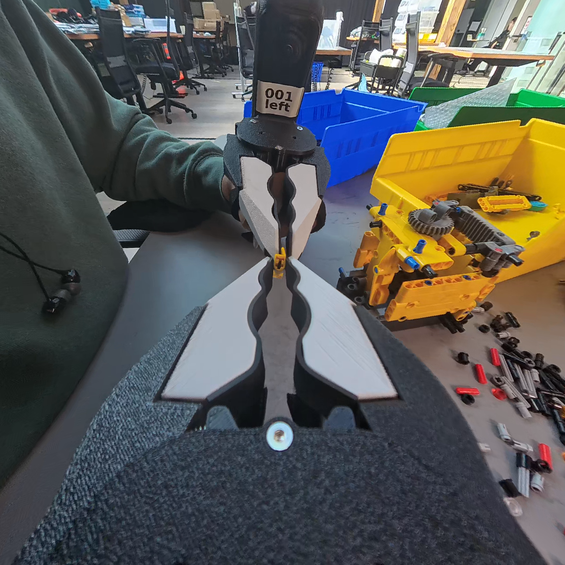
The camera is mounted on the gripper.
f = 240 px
Distance, the point at [42, 290] to the point at [475, 274] (cm)? Somewhere around 32.7 cm.
What's the spatial distance between the point at [547, 178] and the point at [442, 307] (cm)? About 39.3 cm apart.
Is it the point at [547, 178] or the point at [363, 519] that's closer to the camera? The point at [363, 519] is the nearer one.
Find the depth of the point at [42, 290]. Give it in cm. It's 18.0 cm away.
